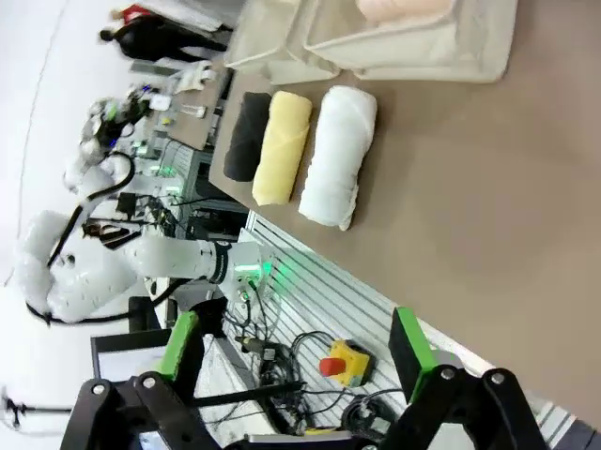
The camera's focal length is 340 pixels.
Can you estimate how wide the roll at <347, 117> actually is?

7.1cm

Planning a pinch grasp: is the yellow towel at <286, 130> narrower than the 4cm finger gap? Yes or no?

no

